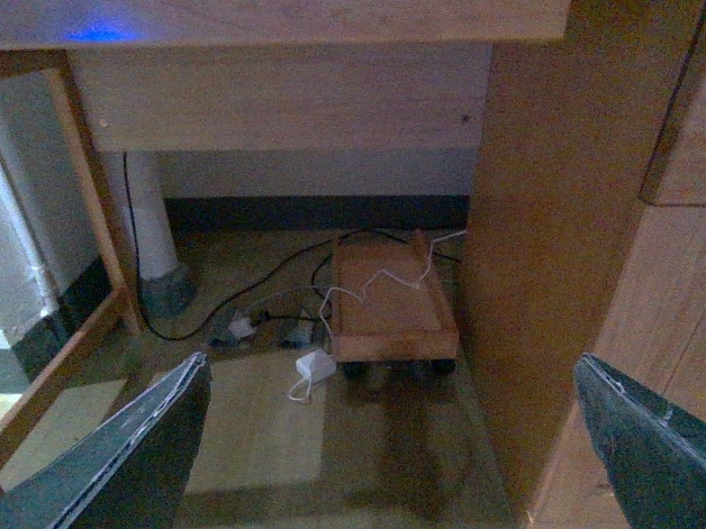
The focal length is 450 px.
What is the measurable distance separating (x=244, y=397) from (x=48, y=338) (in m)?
0.38

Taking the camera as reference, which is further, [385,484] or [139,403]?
[385,484]

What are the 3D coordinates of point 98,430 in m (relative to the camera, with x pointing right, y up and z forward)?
(-0.042, -0.027, 0.073)

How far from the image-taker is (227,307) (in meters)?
1.09

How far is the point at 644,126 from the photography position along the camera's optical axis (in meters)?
0.36

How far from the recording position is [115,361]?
3.066ft

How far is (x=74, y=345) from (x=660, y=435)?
94.1cm

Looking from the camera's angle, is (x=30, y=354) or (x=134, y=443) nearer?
(x=134, y=443)

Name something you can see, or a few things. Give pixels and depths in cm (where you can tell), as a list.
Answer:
- white adapter (316, 366): 87.6 cm
- low wooden trolley (391, 304)

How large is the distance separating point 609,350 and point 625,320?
35 mm

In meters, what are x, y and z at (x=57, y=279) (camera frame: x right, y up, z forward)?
(-0.559, -0.028, 0.839)

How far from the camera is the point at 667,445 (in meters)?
0.07

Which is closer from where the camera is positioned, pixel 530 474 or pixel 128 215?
pixel 530 474

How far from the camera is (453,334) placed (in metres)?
0.87

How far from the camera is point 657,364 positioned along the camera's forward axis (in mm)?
441

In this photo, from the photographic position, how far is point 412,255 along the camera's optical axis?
120.0cm

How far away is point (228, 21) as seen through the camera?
27.9cm

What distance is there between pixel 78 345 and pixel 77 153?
353mm
